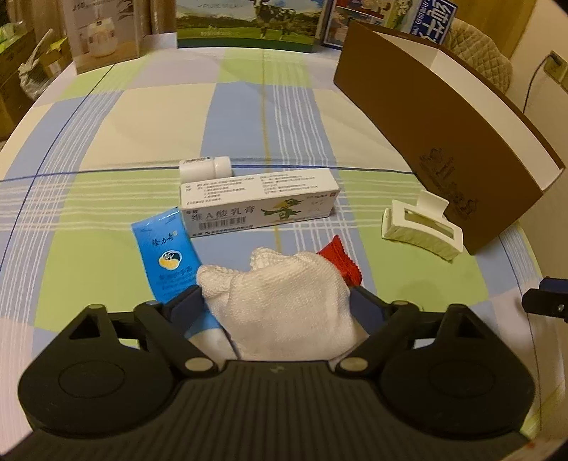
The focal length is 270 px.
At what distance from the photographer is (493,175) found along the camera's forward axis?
18.6cm

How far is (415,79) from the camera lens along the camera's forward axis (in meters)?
0.237

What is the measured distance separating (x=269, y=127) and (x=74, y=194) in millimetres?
230

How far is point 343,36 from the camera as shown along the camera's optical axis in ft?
1.502

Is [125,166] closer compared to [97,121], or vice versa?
[125,166]

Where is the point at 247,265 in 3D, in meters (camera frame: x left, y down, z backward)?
(0.023, 0.031, -0.201)

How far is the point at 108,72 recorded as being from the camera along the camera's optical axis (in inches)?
13.33

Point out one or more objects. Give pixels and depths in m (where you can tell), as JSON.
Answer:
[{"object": "blue sachet", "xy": [165, 255], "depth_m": 0.187}, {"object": "small white bottle", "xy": [204, 168], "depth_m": 0.219}, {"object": "red wrapper", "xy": [341, 261]}, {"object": "long ointment carton", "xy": [259, 202], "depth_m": 0.194}, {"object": "white knitted cloth", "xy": [280, 312], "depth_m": 0.128}]

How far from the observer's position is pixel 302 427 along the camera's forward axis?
0.133ft

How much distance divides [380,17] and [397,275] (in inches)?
20.94

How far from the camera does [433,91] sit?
222mm

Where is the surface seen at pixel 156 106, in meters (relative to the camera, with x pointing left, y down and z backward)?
(0.157, -0.153, -0.294)

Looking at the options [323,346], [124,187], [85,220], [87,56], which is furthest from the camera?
[87,56]

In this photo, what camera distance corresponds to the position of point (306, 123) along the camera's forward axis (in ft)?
1.013

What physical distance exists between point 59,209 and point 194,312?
0.658 feet

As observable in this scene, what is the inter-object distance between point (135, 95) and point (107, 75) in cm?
12.4

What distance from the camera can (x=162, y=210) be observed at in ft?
0.708

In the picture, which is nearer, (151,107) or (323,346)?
(323,346)
